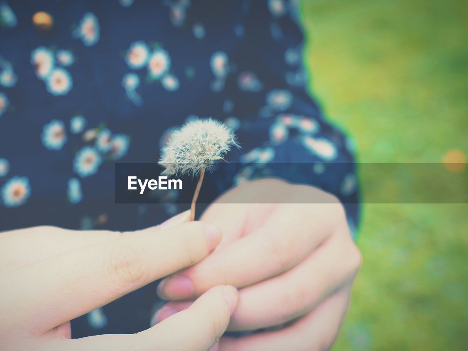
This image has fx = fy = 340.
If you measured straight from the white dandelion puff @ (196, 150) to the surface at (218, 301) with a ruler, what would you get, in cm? Roughly 6.1cm in a straight line.
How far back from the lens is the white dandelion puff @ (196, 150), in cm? That's 13.9cm.
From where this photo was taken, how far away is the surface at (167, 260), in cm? Estimated at 13.7cm.
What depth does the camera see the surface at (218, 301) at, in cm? It's about 13.6cm away.
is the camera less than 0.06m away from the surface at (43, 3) No
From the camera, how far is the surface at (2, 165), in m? That's 0.171m.
